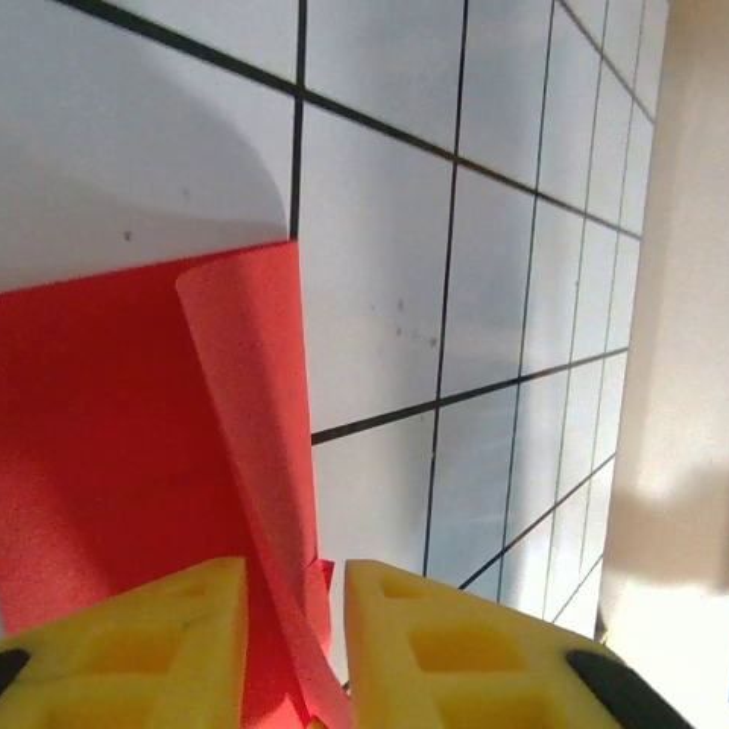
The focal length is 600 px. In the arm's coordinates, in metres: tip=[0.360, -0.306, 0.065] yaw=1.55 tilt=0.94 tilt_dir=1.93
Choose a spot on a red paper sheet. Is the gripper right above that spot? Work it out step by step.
Red paper sheet: pixel (129, 403)
Going straight down, the gripper lands at: (88, 502)
Error right in the picture ≈ 0.011 m
Error up in the picture ≈ 0.019 m
Picture right, in the arm's axes = (cos(yaw), sin(yaw)) = (cos(1.55), sin(1.55)) = (0.021, 1.000)
Picture up, in the arm's axes = (-sin(yaw), cos(yaw)) = (-1.000, 0.021)
Move = error right × picture right + error up × picture up = 0.011 × (0.021, 1.000) + 0.019 × (-1.000, 0.021) = (-0.019, 0.011) m
Goal = tip + move = (0.360, -0.306) + (-0.019, 0.011) = (0.341, -0.295) m
Distance to move = √((-0.019)² + 0.011²) = 0.022 m
Lined up (within 0.02 m)? 0.022 ≥ 0.02, so no
